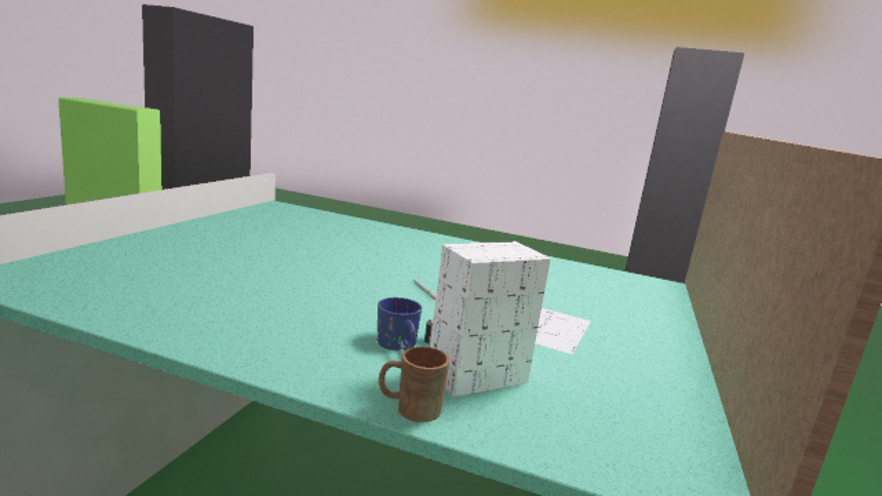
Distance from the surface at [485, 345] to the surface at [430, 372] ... 138 mm
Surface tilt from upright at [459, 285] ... 0 deg
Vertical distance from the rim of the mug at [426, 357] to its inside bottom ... 85 mm
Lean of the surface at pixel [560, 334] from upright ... 90 deg
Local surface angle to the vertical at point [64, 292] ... 90 deg
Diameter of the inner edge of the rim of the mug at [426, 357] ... 63 mm
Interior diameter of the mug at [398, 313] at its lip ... 78 mm
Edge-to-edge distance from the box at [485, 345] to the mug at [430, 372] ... 36 mm
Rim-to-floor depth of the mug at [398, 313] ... 73 mm
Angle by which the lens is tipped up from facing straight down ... 74 deg
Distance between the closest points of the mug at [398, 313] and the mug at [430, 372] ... 120 mm
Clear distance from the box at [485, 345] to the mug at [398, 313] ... 36 mm
